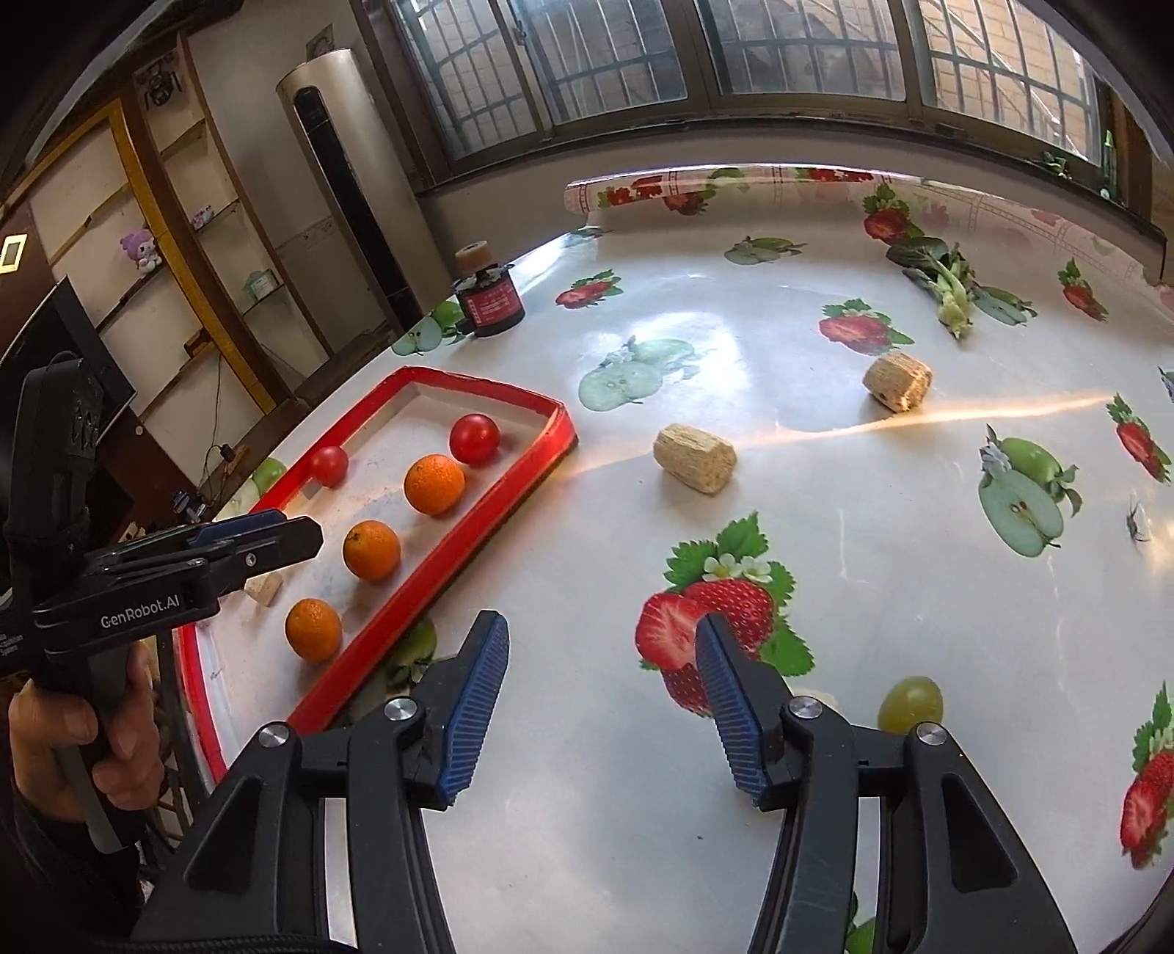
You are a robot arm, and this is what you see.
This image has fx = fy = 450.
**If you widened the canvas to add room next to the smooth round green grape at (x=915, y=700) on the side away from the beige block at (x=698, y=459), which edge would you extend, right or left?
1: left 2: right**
2: right

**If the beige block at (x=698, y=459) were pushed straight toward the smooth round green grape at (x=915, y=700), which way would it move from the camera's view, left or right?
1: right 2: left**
1: right

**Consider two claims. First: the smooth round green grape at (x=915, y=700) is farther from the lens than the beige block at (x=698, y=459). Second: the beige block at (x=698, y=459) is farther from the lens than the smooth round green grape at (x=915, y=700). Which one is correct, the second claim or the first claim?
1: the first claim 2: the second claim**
2: the second claim

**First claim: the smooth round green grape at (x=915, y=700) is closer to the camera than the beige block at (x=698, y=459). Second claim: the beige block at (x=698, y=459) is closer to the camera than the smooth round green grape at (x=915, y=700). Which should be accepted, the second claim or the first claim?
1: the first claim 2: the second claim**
1: the first claim

